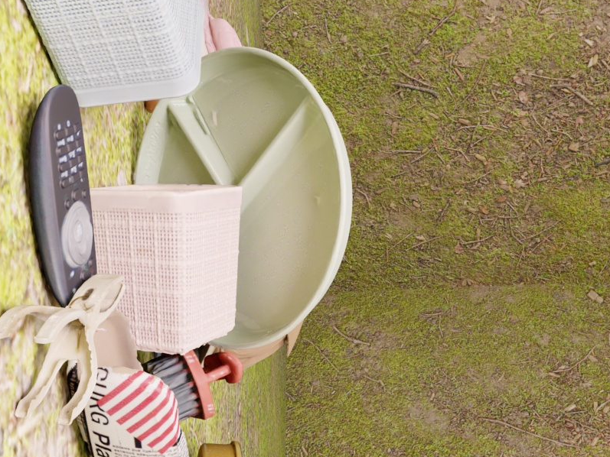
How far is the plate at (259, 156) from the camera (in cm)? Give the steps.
Opposite edges: (201, 60), (322, 297)
Actual span across the line of sight ≈ 20.6 cm
Span in the image = √((322 − 201)² + (297 − 60)²) = 266 px
Focal length ≈ 700 px
Distance = focal length × actual span / span in the image = 700 × 20.6 / 266 = 54.2 cm
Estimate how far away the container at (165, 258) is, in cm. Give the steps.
Opposite edges: (170, 184), (170, 354)
Actual span across the line of sight ≈ 12.2 cm
Span in the image = 354 − 184 = 170 px
Distance = focal length × actual span / span in the image = 700 × 12.2 / 170 = 50.2 cm
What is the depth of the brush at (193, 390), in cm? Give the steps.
Opposite edges: (144, 369), (243, 369)
Actual span across the line of sight ≈ 7.7 cm
Span in the image = 243 − 144 = 99 px
Distance = focal length × actual span / span in the image = 700 × 7.7 / 99 = 54.4 cm
